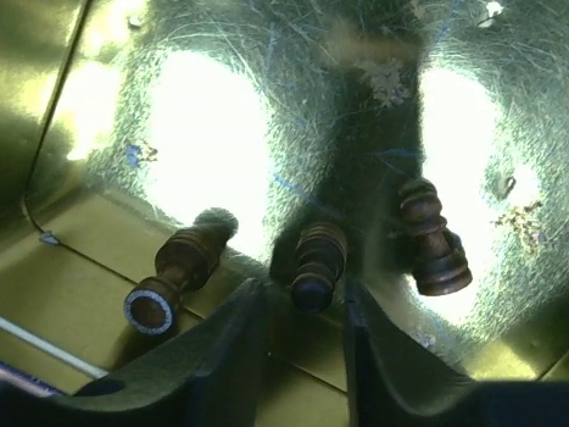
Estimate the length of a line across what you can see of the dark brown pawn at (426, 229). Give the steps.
Actual size ≈ 3.2 cm
Endpoints: (410, 182), (448, 293)
Size in the image = √((448 − 410)² + (293 − 182)²) = 117 px
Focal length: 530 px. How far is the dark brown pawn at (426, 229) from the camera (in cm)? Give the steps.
Distance = focal length × actual size ÷ size in the image = 530 × 3.2 ÷ 117 = 14.5 cm
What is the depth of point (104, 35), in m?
0.139
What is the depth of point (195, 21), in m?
0.136
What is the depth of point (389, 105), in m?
0.140
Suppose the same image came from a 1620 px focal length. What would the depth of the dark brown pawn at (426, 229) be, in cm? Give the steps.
Distance = focal length × actual size ÷ size in the image = 1620 × 3.2 ÷ 117 = 44.3 cm
